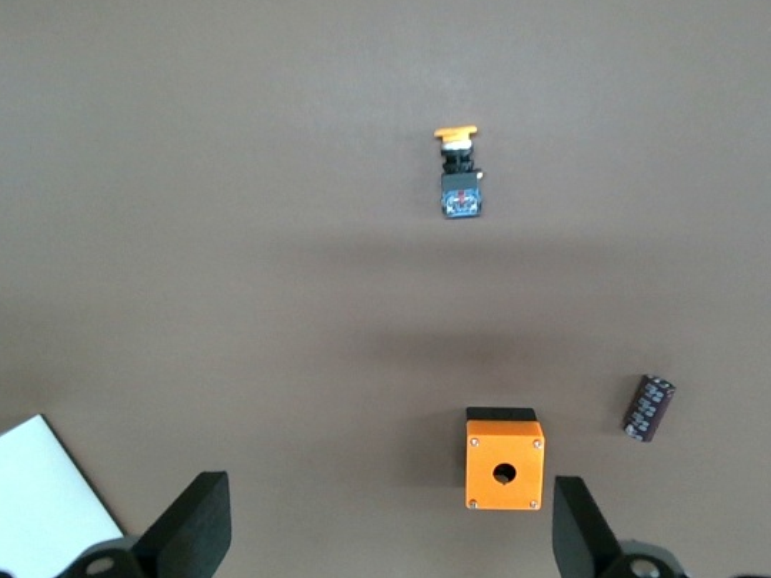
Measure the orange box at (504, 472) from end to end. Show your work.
Physical size ≈ 9.5 cm
Endpoints: (503, 508), (506, 408)
Apparent size = √((506 − 503)² + (508 − 408)²) = 100 px
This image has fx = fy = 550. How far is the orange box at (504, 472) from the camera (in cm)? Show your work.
Distance from the camera = focal length × physical size ÷ apparent size = 550 × 9.5 ÷ 100 = 52.2 cm
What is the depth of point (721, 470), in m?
0.58
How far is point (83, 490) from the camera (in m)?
0.59
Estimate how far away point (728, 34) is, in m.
0.49
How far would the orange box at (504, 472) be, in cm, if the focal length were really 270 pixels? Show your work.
Distance from the camera = focal length × physical size ÷ apparent size = 270 × 9.5 ÷ 100 = 25.6 cm
